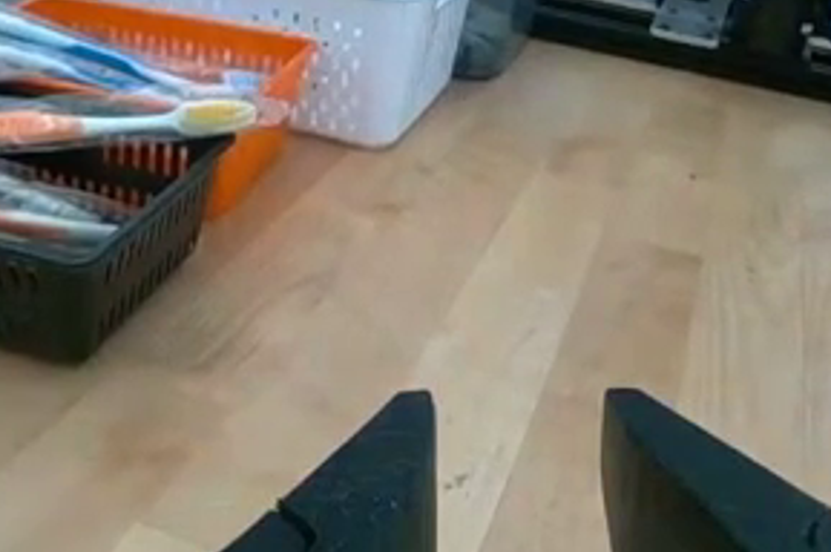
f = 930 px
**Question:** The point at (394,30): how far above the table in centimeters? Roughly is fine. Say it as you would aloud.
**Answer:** Seven centimetres.

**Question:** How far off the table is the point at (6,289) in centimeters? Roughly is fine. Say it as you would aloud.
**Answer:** Three centimetres.

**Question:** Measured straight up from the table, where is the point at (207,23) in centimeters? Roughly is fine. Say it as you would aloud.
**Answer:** Six centimetres.

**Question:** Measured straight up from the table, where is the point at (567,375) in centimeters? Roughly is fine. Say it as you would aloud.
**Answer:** Zero centimetres.

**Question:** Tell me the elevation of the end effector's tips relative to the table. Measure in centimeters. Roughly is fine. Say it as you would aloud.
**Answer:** Fourteen centimetres.

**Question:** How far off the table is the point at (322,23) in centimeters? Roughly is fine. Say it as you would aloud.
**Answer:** Seven centimetres.

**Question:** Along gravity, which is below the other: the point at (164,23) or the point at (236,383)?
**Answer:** The point at (236,383).

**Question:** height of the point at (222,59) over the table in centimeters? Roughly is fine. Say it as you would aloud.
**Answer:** Four centimetres.

